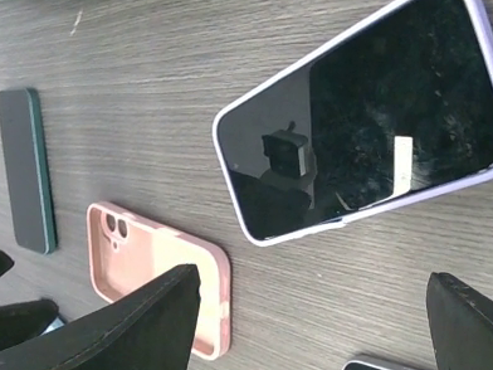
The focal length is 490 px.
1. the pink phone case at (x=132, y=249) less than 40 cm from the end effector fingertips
yes
